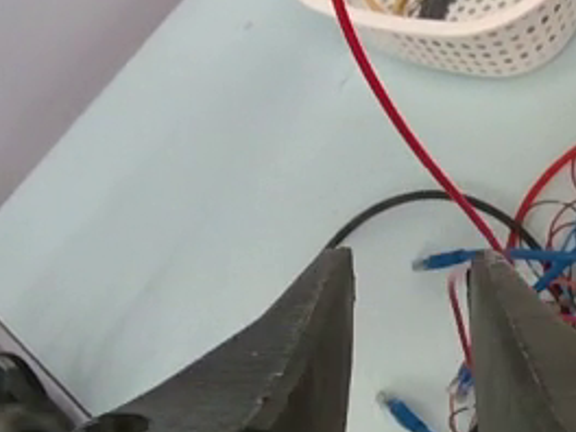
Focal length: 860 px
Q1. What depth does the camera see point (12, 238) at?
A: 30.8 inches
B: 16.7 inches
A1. A

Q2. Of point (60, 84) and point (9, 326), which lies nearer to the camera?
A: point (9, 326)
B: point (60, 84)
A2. A

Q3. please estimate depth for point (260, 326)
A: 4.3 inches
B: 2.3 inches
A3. A

